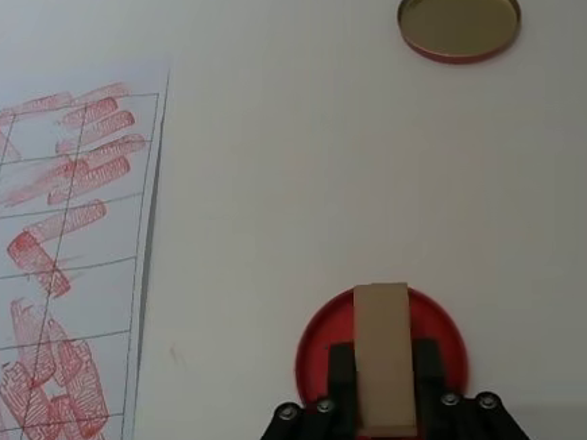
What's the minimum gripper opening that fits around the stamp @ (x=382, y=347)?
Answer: 1.7 centimetres.
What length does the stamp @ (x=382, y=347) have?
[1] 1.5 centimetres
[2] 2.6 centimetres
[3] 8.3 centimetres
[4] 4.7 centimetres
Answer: [4] 4.7 centimetres
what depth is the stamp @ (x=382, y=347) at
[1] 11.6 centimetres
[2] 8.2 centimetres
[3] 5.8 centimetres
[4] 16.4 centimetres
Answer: [4] 16.4 centimetres
